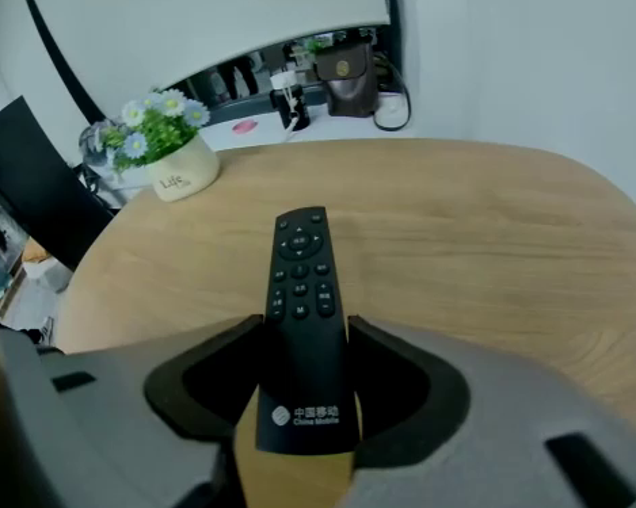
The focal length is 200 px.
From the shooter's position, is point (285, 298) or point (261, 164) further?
point (261, 164)

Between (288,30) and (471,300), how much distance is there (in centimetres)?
64.2

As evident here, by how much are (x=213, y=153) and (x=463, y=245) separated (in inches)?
15.28

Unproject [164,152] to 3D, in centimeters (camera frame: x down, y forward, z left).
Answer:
(-14.7, 23.7, 23.4)

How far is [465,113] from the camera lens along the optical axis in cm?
29.7

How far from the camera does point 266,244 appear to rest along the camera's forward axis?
0.215 m

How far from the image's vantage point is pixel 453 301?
0.149 metres

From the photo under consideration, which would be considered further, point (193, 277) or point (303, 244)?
point (193, 277)

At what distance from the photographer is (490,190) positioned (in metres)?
0.198

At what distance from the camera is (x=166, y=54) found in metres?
0.395

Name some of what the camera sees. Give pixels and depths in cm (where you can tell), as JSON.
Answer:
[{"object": "oval wooden table", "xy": [506, 241]}, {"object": "black remote", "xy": [304, 282], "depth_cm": 12.3}]

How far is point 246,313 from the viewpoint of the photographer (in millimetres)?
176

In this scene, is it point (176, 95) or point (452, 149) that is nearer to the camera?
point (176, 95)

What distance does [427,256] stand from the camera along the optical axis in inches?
6.85

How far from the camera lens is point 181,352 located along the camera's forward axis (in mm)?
66

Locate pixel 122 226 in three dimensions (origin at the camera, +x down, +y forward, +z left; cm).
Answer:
(-3.7, 30.4, 38.4)

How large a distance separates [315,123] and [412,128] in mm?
276

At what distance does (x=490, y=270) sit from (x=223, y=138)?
0.788 metres
